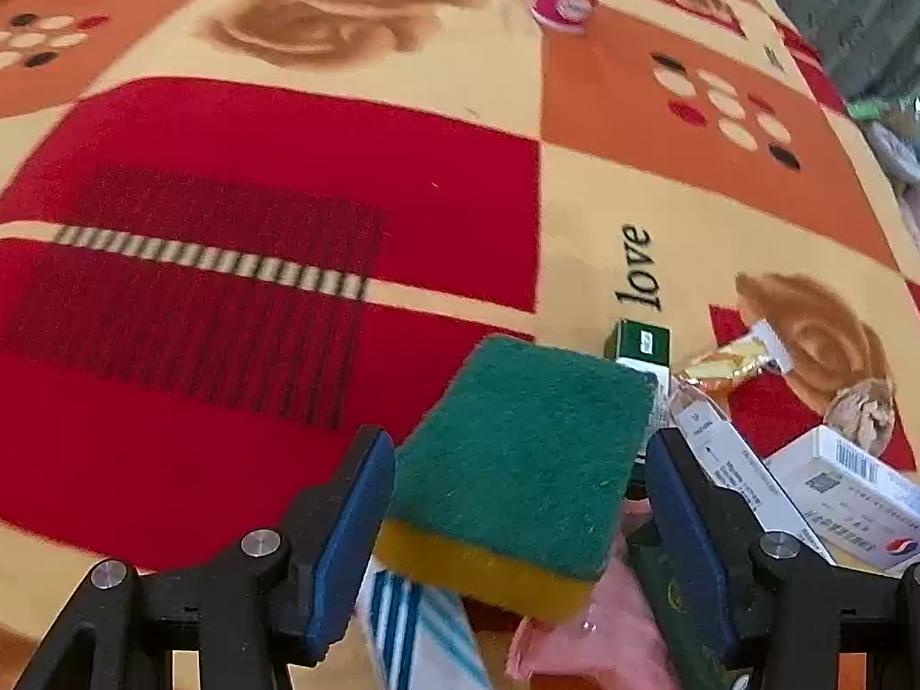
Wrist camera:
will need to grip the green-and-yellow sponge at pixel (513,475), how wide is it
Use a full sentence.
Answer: Edge to edge, the green-and-yellow sponge at pixel (513,475) spans 6.2 centimetres.
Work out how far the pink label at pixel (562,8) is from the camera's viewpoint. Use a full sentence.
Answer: The camera is separated from the pink label at pixel (562,8) by 38.8 centimetres.
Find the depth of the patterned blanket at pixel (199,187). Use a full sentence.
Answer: The range from the camera to the patterned blanket at pixel (199,187) is 22.0 centimetres.
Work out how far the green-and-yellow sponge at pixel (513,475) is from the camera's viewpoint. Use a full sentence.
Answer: Looking through the camera, the green-and-yellow sponge at pixel (513,475) is about 14.1 centimetres away.
